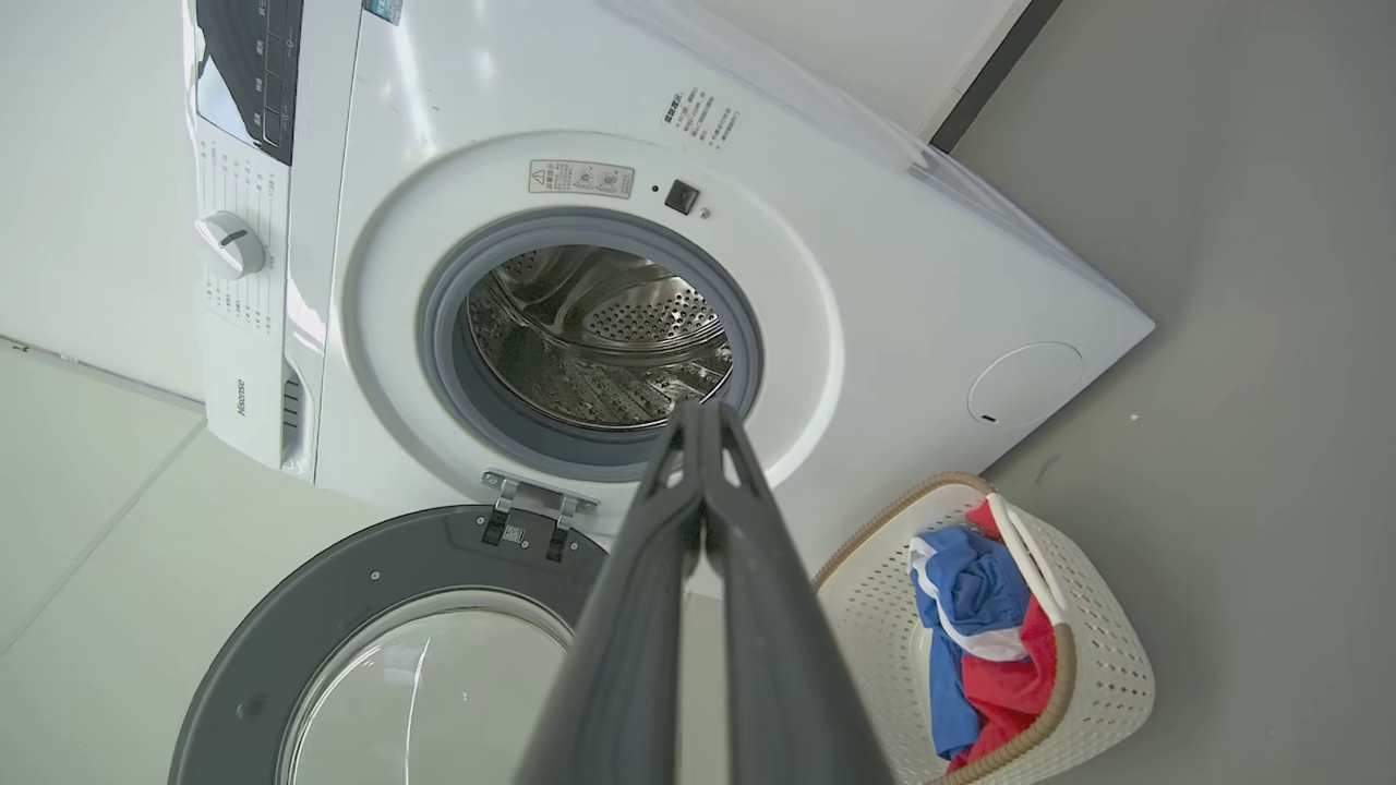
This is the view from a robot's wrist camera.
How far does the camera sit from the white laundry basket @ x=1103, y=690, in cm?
About 37.7 centimeters from the camera.
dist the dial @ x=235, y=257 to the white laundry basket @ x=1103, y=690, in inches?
30.1 inches
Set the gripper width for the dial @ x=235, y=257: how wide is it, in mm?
The dial @ x=235, y=257: about 46 millimeters.
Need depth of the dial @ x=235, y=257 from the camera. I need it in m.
0.449 meters, roughly.
